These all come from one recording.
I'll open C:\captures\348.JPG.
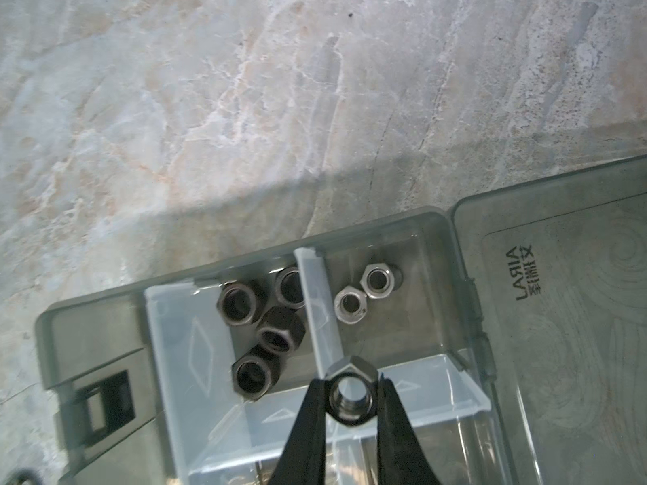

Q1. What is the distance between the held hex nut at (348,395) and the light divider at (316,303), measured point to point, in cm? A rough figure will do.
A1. 4 centimeters

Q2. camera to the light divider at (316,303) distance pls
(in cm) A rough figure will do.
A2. 12 centimeters

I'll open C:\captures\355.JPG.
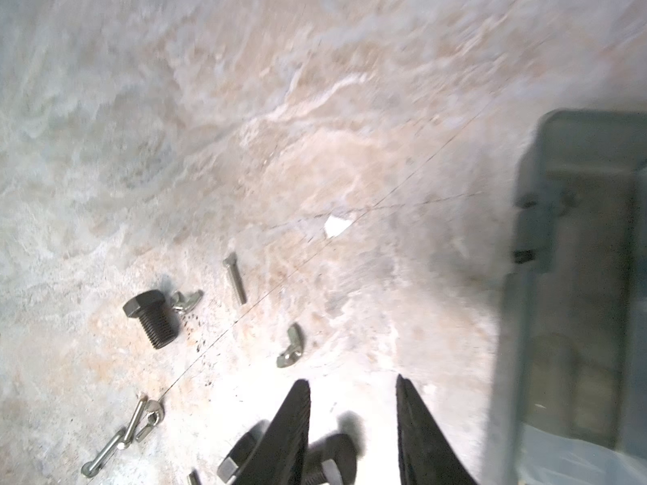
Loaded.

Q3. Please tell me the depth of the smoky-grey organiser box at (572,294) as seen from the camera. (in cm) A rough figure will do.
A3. 15 centimeters

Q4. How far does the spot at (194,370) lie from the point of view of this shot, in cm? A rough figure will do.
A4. 22 centimeters

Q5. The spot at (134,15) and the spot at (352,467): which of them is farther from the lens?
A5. The spot at (134,15)

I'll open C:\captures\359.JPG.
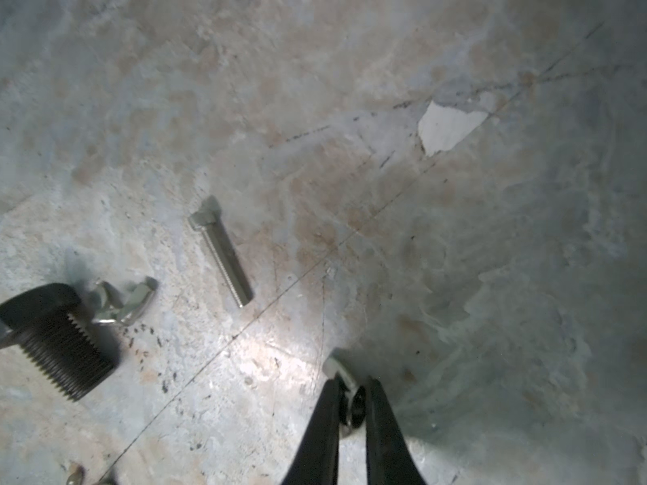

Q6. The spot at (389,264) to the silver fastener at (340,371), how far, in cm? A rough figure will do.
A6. 4 centimeters

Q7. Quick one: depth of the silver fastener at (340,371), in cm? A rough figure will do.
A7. 10 centimeters

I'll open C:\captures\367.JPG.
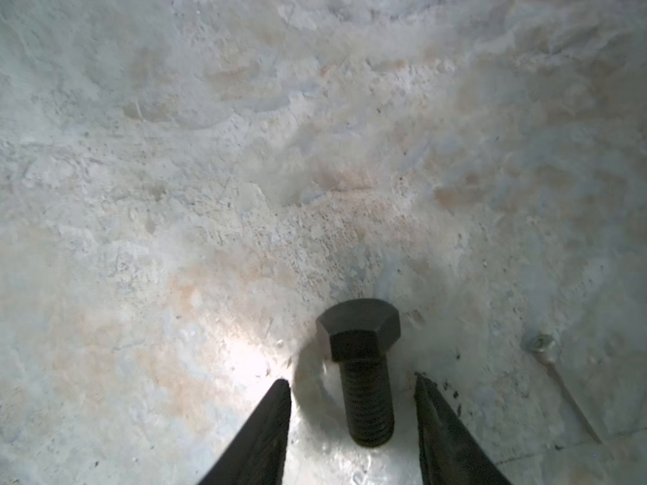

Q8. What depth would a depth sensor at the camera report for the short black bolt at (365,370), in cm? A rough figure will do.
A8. 8 centimeters

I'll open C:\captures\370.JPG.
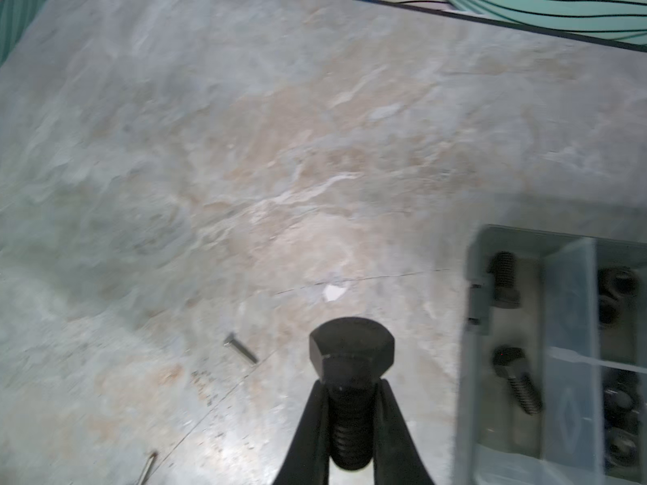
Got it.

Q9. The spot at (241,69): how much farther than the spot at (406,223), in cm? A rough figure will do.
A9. 7 centimeters

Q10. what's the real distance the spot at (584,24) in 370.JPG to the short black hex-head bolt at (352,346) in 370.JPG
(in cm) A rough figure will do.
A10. 40 centimeters

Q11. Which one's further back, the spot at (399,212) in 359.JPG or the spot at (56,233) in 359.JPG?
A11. The spot at (56,233) in 359.JPG

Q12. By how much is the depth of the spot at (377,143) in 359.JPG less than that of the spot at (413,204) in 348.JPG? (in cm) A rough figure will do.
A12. 7 centimeters

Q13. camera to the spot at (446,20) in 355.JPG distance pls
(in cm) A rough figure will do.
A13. 20 centimeters

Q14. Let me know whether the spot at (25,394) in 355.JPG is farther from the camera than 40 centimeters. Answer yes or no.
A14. No

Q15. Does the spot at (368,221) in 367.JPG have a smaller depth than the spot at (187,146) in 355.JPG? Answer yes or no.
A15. Yes

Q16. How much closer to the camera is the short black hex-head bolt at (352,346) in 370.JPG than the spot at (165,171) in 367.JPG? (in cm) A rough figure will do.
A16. 3 centimeters

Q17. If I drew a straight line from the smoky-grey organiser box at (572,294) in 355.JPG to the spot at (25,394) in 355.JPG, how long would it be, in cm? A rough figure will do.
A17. 44 centimeters

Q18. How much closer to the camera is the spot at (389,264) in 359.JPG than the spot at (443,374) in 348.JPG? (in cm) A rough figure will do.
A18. 4 centimeters

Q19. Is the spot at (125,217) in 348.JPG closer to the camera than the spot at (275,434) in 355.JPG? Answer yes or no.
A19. No

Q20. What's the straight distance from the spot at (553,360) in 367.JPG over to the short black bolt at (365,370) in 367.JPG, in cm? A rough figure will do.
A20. 7 centimeters

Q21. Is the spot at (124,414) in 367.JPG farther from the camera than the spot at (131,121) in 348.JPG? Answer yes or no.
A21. No

